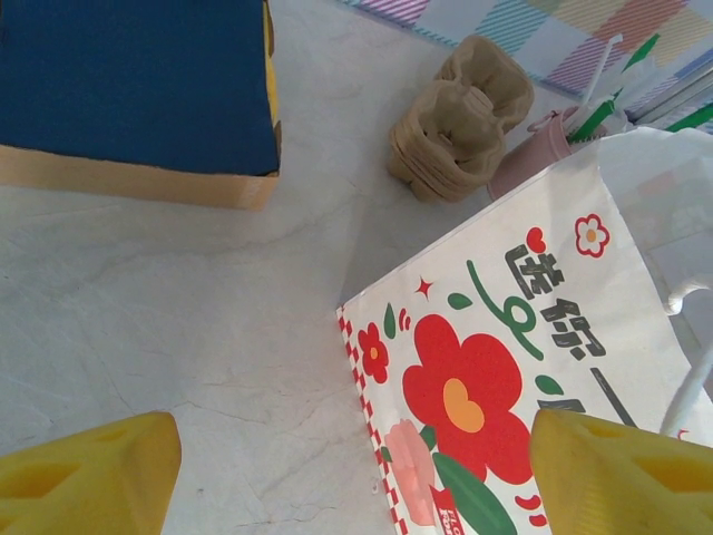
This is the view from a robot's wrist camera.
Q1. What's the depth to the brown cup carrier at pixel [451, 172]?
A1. about 41.2 cm

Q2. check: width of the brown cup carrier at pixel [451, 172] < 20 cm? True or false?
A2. true

